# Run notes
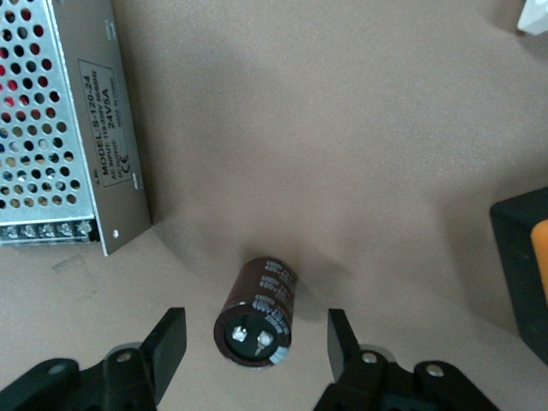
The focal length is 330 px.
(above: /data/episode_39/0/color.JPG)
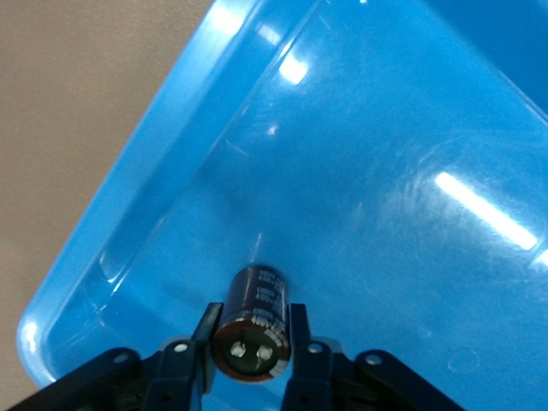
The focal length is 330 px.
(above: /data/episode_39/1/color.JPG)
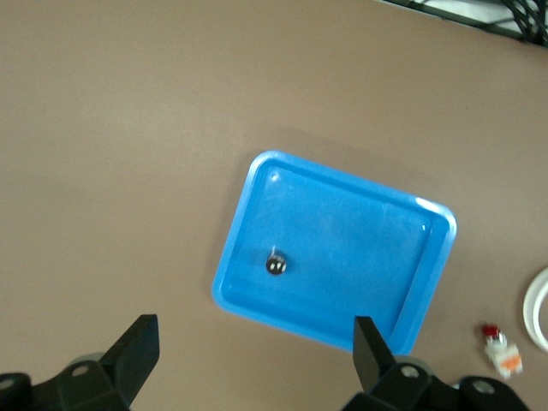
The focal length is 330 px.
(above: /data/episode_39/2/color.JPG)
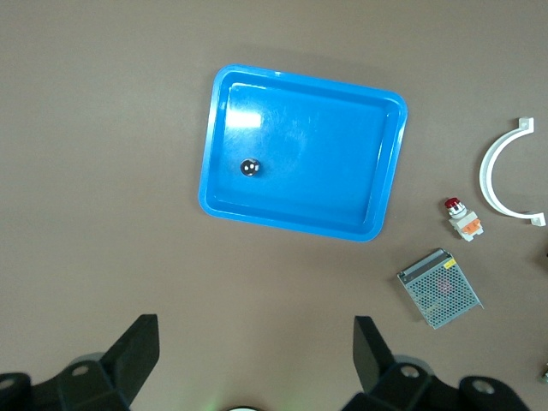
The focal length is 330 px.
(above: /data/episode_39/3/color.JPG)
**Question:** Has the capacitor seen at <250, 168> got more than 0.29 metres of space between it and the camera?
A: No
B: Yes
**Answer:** B

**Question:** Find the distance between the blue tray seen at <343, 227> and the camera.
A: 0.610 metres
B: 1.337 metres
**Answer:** A

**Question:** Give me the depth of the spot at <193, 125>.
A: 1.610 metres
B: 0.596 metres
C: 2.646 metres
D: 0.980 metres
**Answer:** B

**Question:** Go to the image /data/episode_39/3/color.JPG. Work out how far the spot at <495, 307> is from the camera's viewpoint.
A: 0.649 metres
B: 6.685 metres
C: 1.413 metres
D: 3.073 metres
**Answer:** A

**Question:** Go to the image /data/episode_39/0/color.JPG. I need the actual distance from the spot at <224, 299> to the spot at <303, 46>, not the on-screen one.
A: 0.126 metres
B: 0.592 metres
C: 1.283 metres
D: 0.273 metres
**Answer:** A

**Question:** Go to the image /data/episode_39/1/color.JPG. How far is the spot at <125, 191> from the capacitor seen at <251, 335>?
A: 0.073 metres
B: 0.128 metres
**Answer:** A

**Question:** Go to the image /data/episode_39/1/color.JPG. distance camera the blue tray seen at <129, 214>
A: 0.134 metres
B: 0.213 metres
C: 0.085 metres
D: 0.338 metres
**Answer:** A

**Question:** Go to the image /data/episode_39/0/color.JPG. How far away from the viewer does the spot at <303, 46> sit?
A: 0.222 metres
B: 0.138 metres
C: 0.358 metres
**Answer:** B

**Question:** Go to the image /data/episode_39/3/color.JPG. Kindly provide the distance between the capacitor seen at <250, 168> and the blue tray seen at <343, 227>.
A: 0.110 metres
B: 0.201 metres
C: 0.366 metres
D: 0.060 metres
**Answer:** B

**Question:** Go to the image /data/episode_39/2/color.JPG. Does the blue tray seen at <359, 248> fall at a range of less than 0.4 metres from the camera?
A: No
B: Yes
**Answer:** A

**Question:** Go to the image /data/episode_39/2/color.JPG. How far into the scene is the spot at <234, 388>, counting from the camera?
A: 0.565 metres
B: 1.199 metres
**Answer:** A

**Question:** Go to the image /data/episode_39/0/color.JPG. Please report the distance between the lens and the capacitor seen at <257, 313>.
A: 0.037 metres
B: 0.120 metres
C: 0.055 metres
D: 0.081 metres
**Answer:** B

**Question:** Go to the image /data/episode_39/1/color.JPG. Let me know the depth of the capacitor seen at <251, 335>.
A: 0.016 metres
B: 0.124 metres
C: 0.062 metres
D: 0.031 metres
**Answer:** B

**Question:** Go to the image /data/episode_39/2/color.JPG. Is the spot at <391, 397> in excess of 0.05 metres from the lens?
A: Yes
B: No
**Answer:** A

